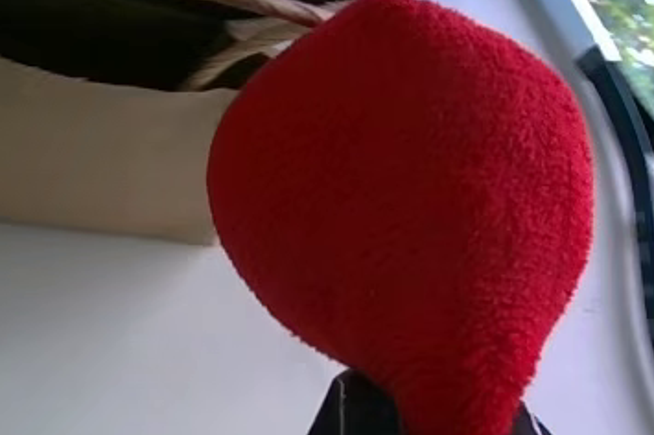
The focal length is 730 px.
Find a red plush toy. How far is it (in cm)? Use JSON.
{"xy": [404, 176], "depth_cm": 7.9}
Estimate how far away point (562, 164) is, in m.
0.079
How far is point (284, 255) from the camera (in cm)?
8.8
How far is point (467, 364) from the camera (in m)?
0.071
